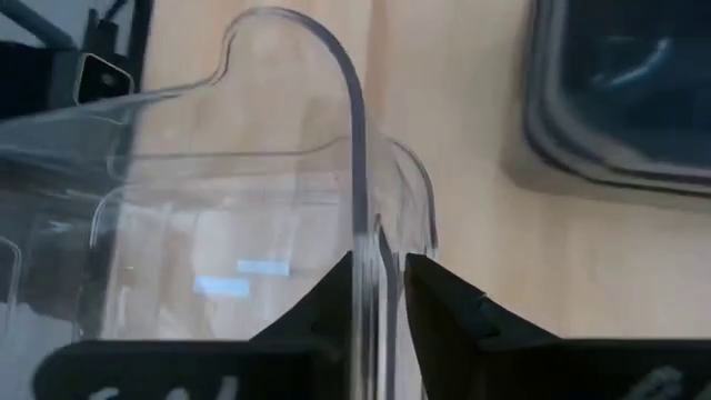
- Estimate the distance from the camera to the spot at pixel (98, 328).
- About 282 mm.
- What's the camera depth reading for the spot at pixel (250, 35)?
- About 291 mm.
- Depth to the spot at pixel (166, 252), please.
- About 281 mm.
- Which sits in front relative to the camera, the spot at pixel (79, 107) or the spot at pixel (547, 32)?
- The spot at pixel (547, 32).
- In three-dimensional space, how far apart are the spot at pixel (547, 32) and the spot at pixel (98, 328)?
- About 355 mm.
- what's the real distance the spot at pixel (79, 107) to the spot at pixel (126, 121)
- About 35 mm.
